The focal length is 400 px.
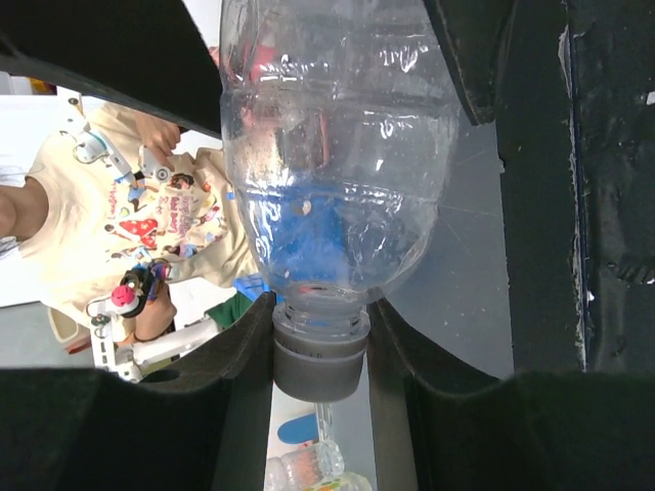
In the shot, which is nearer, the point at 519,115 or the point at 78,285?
the point at 519,115

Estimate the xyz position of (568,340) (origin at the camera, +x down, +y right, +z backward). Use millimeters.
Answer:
(58, 155, -256)

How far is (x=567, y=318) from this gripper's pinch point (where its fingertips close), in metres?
0.189

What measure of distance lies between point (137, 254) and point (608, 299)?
0.797m

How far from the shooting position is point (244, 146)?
100 millimetres

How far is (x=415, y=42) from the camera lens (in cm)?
8.8

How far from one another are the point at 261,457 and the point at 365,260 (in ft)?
0.189

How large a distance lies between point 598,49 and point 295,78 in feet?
0.691

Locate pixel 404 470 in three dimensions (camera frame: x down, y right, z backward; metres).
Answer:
(0.042, 0.015, -0.075)

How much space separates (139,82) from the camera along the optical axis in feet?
0.378

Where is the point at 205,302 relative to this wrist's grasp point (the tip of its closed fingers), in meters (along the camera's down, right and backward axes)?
(0.111, -0.303, -0.848)

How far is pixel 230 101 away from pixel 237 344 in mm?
61

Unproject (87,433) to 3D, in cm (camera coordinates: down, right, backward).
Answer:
(1.6, -2.2, -3.6)

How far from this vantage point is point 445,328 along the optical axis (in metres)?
0.370

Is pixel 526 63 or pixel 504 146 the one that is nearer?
pixel 526 63

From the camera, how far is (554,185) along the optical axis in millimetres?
251

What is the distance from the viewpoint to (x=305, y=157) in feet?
0.306

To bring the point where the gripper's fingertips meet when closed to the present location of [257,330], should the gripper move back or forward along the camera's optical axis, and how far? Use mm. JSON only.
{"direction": "back", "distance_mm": 46}

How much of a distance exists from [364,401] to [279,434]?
5.853ft

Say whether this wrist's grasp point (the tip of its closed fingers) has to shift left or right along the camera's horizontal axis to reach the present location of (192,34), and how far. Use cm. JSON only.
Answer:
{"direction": "left", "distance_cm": 4.3}

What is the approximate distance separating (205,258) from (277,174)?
2.855 feet

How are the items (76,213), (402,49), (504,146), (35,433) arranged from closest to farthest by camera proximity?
(35,433)
(402,49)
(504,146)
(76,213)

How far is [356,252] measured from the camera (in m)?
0.101

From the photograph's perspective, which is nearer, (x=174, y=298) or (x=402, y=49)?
(x=402, y=49)

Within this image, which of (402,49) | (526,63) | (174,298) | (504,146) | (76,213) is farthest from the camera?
(174,298)

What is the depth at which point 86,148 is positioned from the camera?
0.708 meters

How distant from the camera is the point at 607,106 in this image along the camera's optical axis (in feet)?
0.709
